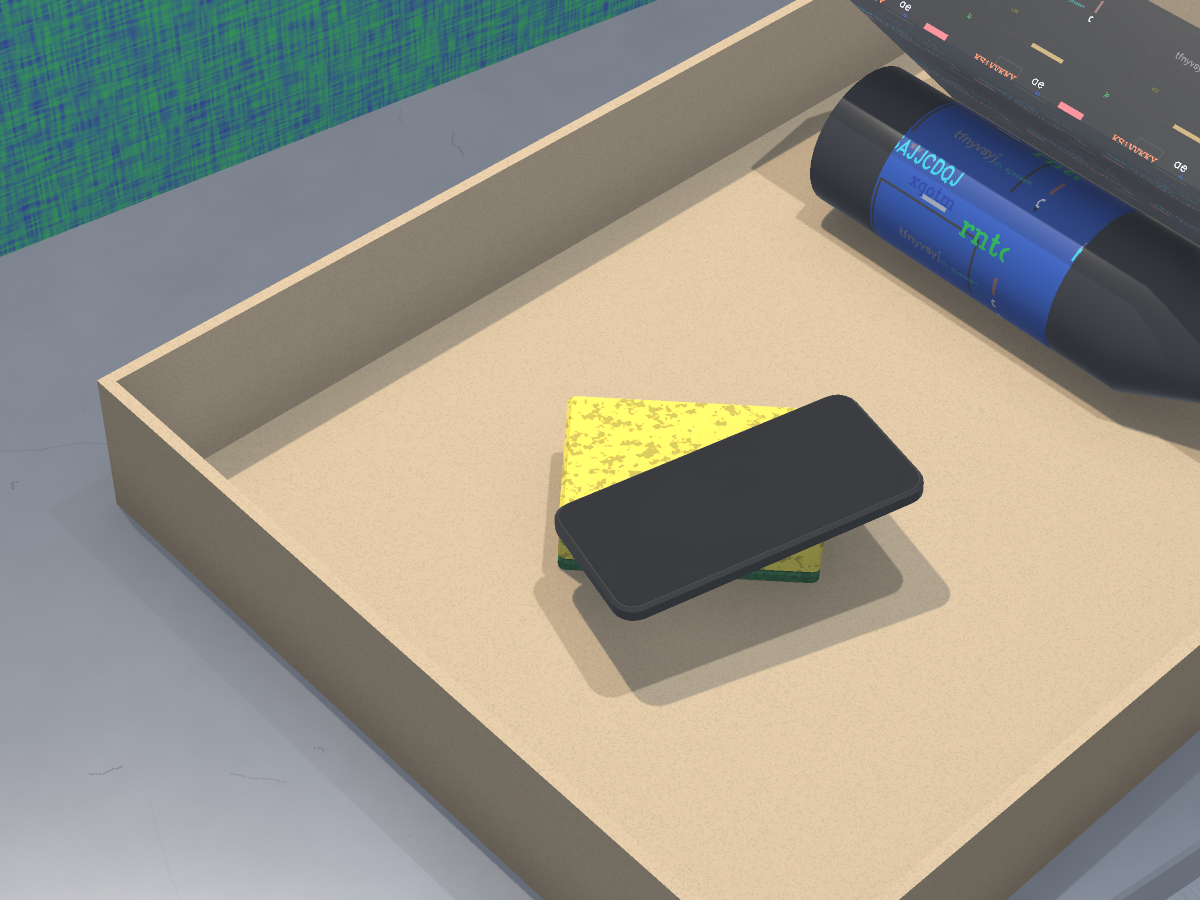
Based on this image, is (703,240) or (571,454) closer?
(571,454)

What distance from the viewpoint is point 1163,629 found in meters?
1.02

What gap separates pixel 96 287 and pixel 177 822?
325 mm

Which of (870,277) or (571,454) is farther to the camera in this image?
(870,277)

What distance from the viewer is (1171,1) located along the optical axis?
1.25m

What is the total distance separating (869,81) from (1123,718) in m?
0.39

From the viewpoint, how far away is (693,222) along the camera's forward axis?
3.931ft

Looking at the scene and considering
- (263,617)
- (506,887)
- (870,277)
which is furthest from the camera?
(870,277)

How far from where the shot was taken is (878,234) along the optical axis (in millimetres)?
1169

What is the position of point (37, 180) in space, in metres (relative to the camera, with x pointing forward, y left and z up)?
(1.282, 0.303, 0.145)

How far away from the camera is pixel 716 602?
3.341ft

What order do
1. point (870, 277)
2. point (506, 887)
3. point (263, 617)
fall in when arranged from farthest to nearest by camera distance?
point (870, 277) → point (263, 617) → point (506, 887)

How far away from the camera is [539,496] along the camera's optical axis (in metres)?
1.06

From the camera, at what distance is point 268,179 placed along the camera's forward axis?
1.22 meters

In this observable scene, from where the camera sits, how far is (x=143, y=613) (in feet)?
3.31

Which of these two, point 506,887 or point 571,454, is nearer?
point 506,887

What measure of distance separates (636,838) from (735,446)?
181 mm

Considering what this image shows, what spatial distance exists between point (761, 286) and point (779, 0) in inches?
9.88

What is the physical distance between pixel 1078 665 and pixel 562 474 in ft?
0.76

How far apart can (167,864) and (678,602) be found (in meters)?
0.23

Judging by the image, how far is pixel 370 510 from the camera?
105.0 centimetres

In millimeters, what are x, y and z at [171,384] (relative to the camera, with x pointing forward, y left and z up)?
(1025, 185, 28)

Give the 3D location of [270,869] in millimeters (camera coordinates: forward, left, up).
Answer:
(918, 127, -162)
